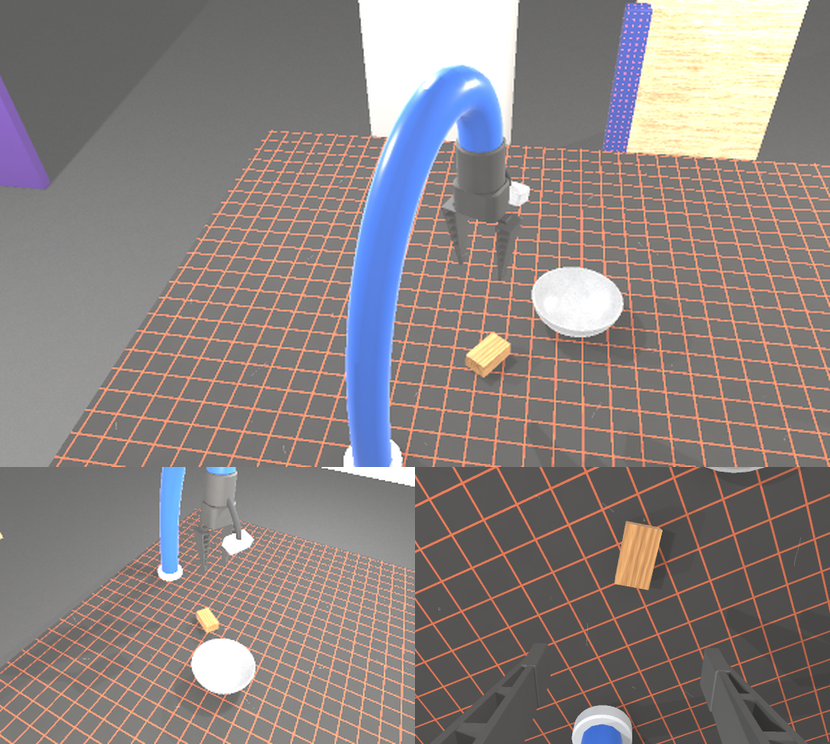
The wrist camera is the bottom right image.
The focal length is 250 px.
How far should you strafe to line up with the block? Right by 0.011 m
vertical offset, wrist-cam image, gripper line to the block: Up by 0.002 m
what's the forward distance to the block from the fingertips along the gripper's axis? ~0.188 m
